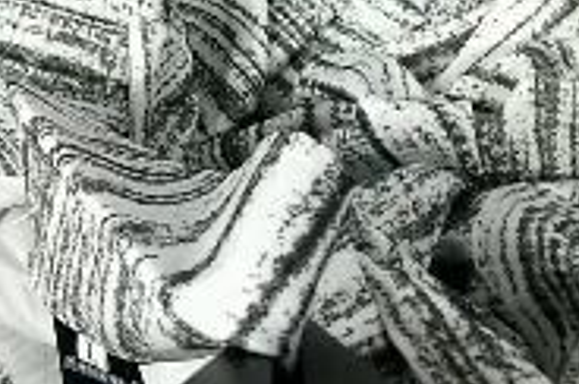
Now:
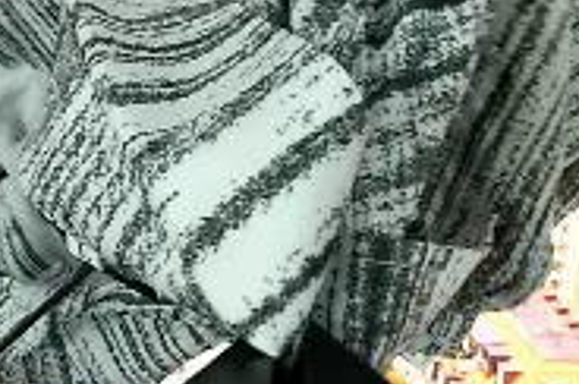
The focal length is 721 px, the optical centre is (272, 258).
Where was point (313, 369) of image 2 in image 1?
on the gripper
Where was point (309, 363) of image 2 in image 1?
on the gripper
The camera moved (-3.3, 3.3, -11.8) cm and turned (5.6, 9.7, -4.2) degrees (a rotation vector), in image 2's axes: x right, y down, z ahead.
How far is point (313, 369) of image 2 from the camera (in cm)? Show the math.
Same point in image 1: it moves with the camera, so can't triangulate
Estimated depth: about 12.7 cm
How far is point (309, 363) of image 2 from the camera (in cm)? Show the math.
Same point in image 1: it moves with the camera, so can't triangulate
Estimated depth: about 12.9 cm
